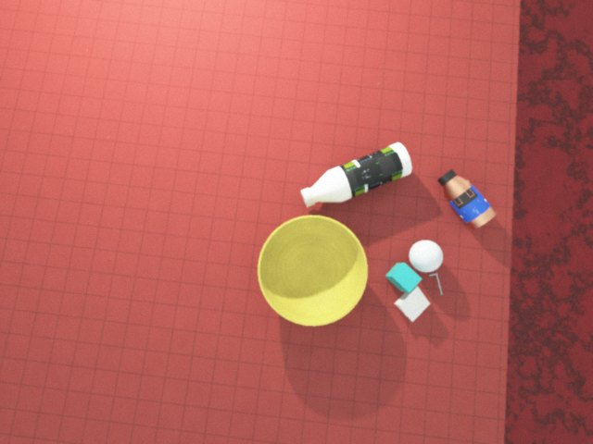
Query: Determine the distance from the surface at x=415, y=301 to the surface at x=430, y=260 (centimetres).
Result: ~8 cm.
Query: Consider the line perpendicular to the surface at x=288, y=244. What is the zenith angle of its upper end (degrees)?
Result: ~46 degrees.
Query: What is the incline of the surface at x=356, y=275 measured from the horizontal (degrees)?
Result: ~64 degrees.
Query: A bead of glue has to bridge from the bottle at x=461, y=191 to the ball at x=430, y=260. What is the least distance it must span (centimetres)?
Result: ~7 cm.
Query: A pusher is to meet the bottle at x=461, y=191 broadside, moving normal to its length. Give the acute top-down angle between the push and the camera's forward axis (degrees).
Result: ~52 degrees.
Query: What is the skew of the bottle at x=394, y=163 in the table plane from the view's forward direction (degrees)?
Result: ~69 degrees.
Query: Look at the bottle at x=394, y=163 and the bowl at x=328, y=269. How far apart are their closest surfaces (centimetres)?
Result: ~3 cm.
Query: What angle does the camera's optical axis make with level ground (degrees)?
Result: ~82 degrees.
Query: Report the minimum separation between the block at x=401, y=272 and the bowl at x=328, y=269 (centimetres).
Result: ~5 cm.
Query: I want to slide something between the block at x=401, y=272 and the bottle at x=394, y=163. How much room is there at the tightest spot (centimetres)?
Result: ~13 cm.
